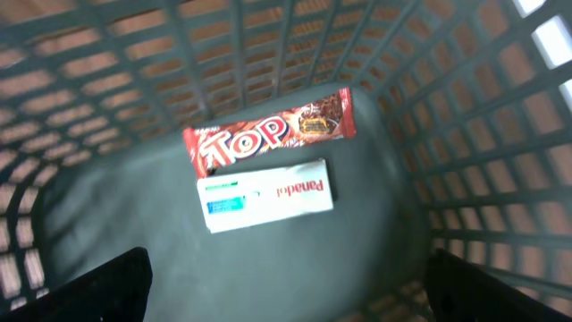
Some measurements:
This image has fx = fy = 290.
(1) I need the width of the white Panadol box. [centimetres]
Solution: 4.9
(2) How long is the white Panadol box, measured along its longest visible side? [centimetres]
Solution: 12.3
(3) Checking: how far is the white Panadol box at pixel column 253, row 198 from the red-brown snack packet at pixel column 318, row 122? [centimetres]
Solution: 10.6
(4) Could you check which is nearer to the camera, the white Panadol box or the grey basket?
Solution: grey basket
